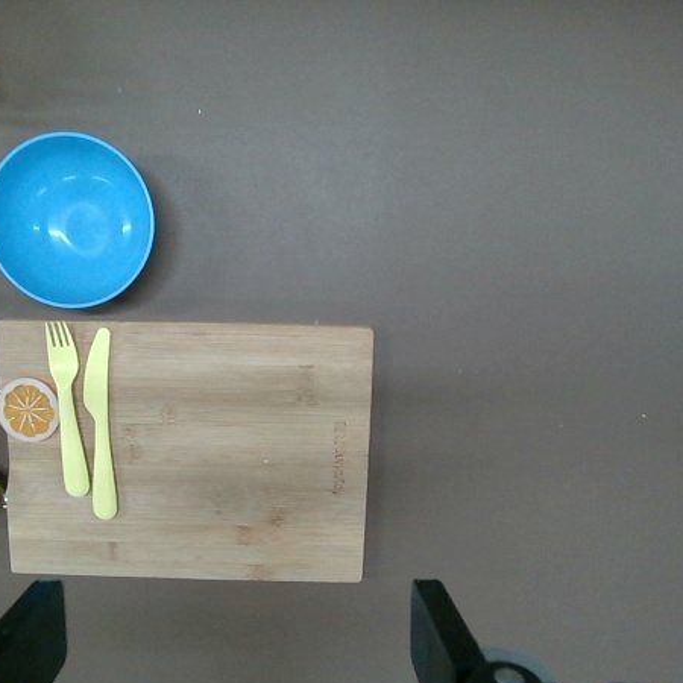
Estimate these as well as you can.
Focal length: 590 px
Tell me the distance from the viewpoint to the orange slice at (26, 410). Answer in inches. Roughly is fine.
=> It's roughly 20 inches from the lens.
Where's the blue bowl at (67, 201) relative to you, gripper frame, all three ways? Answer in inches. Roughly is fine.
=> Approximately 7 inches left, 7 inches up and 14 inches forward.
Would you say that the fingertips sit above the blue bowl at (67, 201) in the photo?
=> No.
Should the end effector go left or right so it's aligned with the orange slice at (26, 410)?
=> The orange slice at (26, 410)? left.
